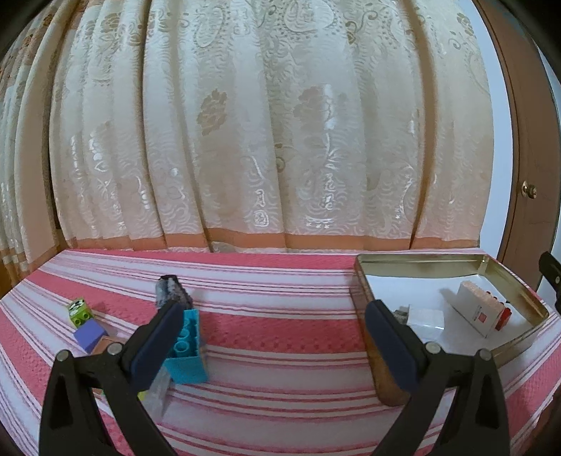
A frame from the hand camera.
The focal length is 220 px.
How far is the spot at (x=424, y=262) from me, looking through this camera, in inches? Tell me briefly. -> Roughly 11.5 inches from the viewpoint.
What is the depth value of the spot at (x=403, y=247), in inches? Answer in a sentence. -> It's 16.4 inches away.
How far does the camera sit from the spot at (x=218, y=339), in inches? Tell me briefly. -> 8.2 inches or so.
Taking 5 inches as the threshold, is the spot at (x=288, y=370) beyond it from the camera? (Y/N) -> Y.
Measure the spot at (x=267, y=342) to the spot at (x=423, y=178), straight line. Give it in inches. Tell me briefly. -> Straight line: 16.0 inches.
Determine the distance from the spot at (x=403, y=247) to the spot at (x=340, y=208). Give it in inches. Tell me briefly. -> Roughly 6.9 inches.
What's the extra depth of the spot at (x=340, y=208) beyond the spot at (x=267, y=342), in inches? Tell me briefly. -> Close to 7.0 inches.
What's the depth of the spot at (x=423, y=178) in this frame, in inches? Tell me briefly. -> Estimated at 14.4 inches.
